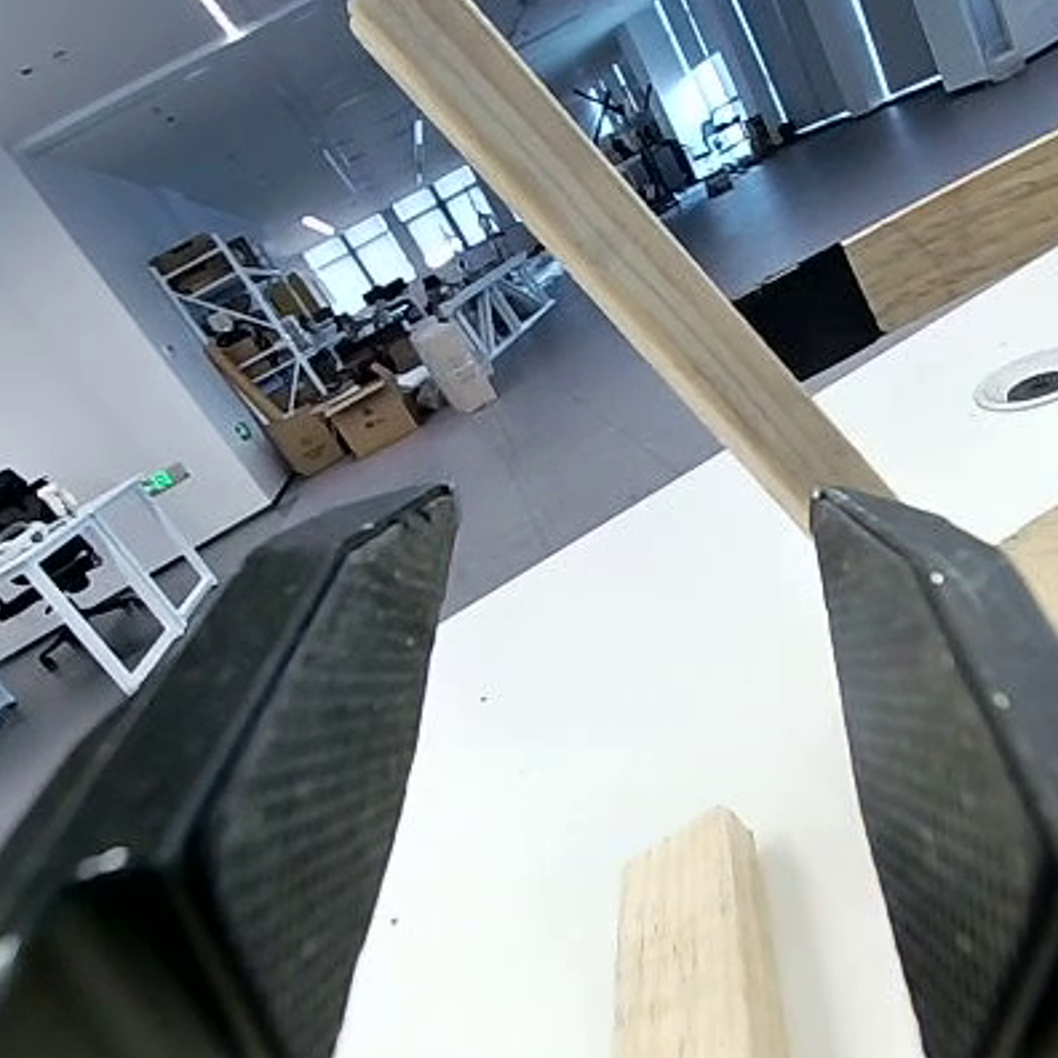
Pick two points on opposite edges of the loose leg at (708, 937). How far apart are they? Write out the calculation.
Actual size ≈ 3.7 cm
Edge pixels: (618, 937), (770, 937)
Size in pixels = 770 - 618 = 152 px
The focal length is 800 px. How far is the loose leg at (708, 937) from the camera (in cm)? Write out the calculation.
Distance from the camera = focal length · actual size / size in pixels = 800 · 3.7 / 152 = 19.5 cm
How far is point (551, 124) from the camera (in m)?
0.159
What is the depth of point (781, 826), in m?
0.238
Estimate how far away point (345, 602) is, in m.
0.071
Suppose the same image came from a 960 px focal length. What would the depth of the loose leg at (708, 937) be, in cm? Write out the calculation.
Distance from the camera = focal length · actual size / size in pixels = 960 · 3.7 / 152 = 23.4 cm
